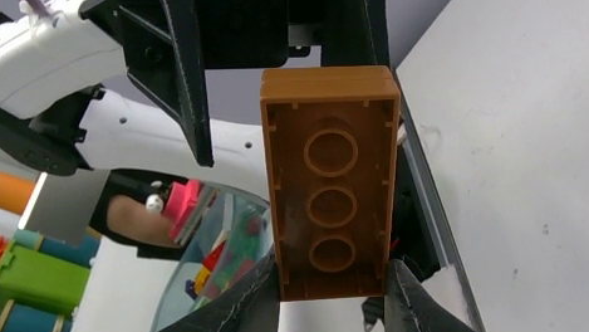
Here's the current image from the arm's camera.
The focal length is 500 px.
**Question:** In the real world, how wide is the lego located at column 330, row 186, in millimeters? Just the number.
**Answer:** 32

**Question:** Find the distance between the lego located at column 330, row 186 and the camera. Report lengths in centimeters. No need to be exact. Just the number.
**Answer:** 13

